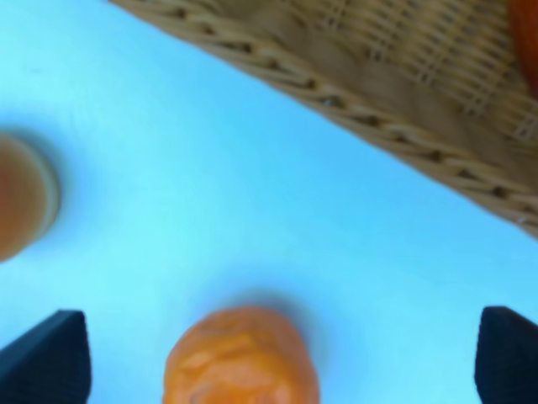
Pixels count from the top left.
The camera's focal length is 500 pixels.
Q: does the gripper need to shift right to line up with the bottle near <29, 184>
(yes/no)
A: No
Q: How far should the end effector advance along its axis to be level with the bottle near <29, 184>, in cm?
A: 12 centimeters
